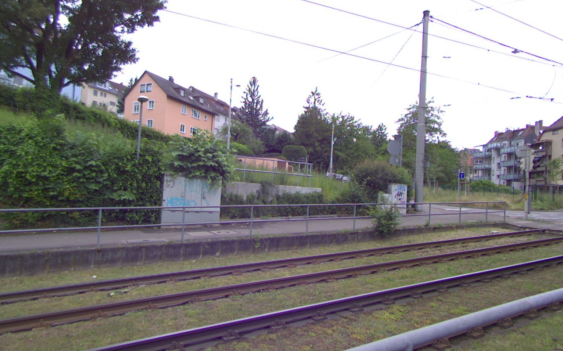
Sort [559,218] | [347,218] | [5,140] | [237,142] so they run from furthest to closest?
1. [237,142]
2. [559,218]
3. [347,218]
4. [5,140]

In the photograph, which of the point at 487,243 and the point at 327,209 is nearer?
the point at 487,243

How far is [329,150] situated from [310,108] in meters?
12.7

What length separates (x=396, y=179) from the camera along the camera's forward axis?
18027mm

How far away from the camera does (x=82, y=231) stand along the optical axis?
32.1 feet

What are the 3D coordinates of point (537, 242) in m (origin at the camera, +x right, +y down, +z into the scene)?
(8.55, 2.16, 12.54)

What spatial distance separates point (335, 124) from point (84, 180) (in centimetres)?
5162

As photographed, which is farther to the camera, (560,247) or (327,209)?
(327,209)

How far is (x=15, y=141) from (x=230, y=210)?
22.9 feet

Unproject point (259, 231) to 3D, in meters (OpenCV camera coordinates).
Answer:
(-0.70, 1.66, 11.06)

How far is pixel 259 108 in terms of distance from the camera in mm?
62818

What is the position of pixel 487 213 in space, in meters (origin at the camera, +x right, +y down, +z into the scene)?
(10.80, 1.92, 19.58)

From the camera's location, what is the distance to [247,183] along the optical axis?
14501mm

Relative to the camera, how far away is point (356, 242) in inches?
469

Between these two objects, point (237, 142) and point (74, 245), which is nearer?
point (74, 245)

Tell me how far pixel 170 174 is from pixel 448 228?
36.0 feet

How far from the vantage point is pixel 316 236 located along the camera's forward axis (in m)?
11.4

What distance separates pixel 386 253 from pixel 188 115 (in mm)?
50312

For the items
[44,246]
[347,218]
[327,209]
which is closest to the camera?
[44,246]

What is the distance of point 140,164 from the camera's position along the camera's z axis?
11.1 meters

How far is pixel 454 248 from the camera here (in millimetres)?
11233

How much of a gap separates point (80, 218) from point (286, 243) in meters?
6.12

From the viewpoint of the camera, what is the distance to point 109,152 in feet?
35.5
